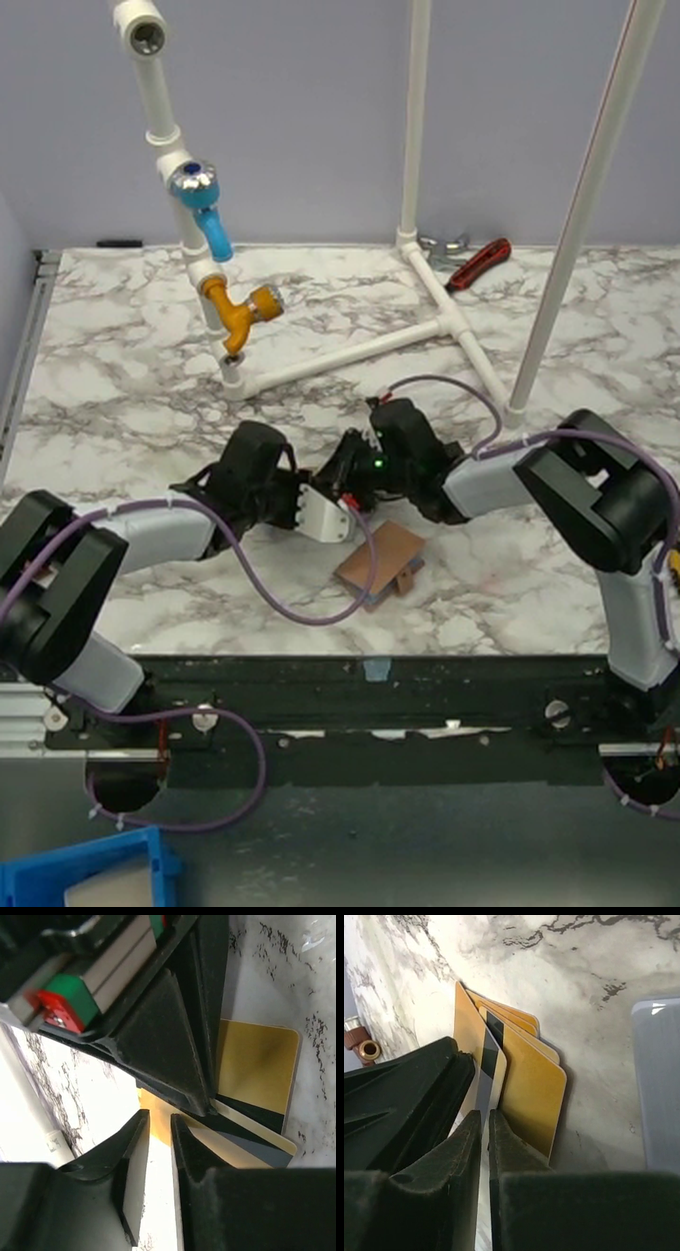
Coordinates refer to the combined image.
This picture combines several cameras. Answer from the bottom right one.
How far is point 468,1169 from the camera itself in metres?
0.086

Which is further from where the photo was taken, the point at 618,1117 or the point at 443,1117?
the point at 443,1117

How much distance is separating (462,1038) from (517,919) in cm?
7.1

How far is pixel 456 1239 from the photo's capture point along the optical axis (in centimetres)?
6.4

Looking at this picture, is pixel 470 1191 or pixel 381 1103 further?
pixel 381 1103

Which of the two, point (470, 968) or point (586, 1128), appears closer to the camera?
point (586, 1128)

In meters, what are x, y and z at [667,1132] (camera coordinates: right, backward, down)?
(0.035, -0.075, 0.011)

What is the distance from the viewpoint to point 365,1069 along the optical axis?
0.475ft

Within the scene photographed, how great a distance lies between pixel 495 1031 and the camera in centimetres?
12.9

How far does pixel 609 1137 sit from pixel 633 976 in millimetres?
48

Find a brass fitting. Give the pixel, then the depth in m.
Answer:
(366, 1049), 0.403 m

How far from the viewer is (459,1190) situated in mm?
67

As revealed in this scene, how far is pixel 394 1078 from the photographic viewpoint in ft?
0.464

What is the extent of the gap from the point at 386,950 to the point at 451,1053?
0.503 feet

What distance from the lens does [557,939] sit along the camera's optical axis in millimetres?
88

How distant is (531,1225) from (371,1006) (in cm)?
39.4

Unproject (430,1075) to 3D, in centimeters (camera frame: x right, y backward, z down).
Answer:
(-3.5, -13.4, -0.3)

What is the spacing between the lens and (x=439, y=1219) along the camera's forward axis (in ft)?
0.162
